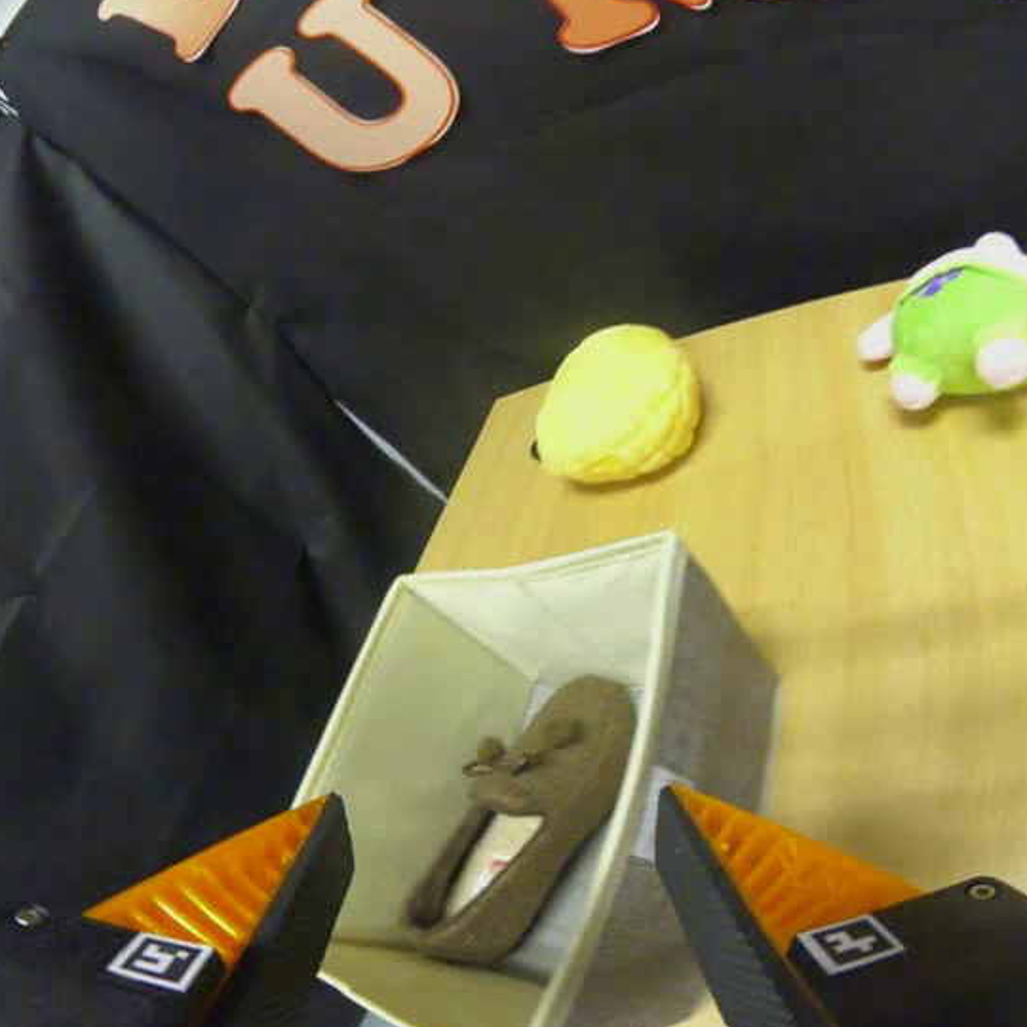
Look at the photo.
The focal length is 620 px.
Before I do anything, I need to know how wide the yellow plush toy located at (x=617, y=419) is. about 5.4 in
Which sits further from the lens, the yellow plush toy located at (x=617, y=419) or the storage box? the yellow plush toy
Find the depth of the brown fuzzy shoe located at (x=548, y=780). about 13.7 in
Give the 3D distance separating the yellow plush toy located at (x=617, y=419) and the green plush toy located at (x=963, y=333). about 11.5 in
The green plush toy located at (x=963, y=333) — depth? about 12.0 in
